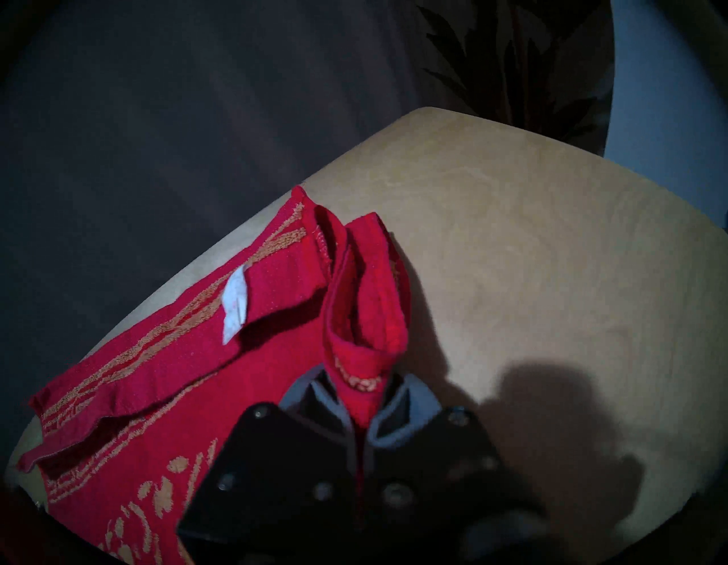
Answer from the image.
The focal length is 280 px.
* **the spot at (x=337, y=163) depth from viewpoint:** 28.6 cm
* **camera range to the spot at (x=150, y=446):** 14.0 cm
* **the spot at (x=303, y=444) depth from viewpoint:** 6.5 cm
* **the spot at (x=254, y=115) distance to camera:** 65.1 cm
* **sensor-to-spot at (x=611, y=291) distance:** 12.3 cm
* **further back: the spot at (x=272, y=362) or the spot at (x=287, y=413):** the spot at (x=272, y=362)
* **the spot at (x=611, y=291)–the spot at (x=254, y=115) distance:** 78.2 cm
